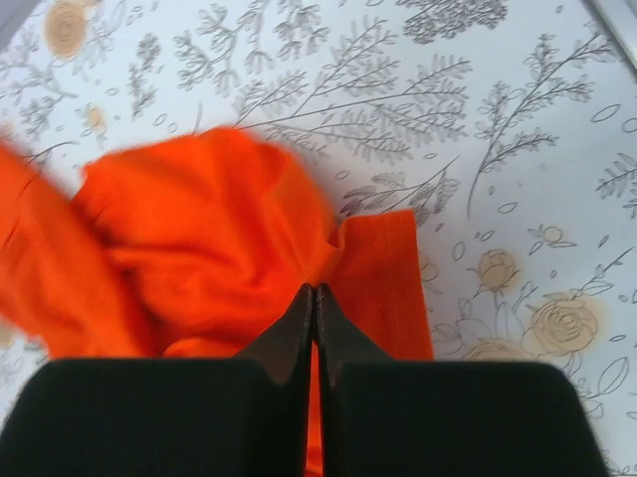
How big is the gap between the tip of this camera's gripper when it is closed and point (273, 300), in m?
0.07

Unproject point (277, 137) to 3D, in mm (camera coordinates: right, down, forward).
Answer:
(-24, -61, 227)

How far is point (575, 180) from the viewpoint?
0.18 m

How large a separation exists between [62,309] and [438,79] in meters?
0.28

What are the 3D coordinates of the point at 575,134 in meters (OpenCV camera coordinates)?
(0.116, -0.049, 0.174)

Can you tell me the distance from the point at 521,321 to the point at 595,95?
0.11 metres

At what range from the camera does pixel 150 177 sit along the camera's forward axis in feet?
0.76

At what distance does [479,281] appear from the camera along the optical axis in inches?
7.70

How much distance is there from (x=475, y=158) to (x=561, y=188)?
0.04 m

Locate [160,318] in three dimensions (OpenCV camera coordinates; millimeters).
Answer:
(-102, 49, 251)

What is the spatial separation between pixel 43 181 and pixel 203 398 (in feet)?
1.07

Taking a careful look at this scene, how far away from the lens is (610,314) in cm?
17.7

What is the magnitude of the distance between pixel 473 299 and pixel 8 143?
14.32 inches

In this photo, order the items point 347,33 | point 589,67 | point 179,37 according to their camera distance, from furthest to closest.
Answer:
point 179,37 > point 347,33 > point 589,67

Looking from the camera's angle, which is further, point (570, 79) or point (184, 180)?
point (184, 180)

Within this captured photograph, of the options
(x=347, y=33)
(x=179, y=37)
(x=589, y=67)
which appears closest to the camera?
(x=589, y=67)

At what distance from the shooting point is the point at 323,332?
0.10m

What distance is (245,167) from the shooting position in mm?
211

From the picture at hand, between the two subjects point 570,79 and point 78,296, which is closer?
point 570,79

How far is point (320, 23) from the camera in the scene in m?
0.21

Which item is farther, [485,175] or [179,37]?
[179,37]

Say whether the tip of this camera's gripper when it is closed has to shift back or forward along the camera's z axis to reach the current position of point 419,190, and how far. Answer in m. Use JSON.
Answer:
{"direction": "forward", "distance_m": 0.052}

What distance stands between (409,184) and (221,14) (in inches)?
5.98

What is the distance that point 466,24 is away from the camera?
18.5cm

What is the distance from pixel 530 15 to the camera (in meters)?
0.17

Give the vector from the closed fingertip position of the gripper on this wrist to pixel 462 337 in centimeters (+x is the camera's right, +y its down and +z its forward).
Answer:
(7.6, 3.0, 5.2)

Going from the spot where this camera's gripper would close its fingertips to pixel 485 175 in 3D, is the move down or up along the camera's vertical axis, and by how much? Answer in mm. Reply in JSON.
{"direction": "up", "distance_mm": 52}
